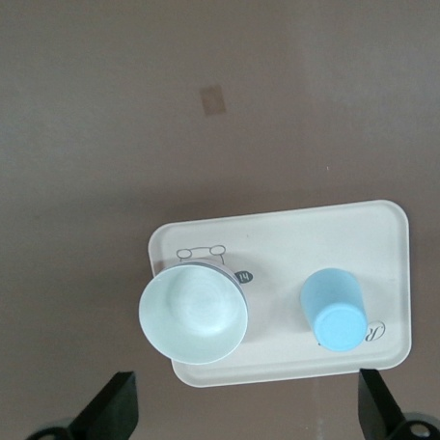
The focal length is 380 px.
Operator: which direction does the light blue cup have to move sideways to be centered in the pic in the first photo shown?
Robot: Left
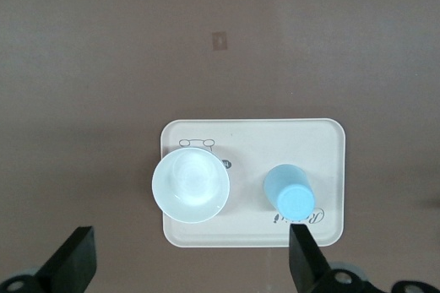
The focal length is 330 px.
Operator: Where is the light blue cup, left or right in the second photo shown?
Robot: Right
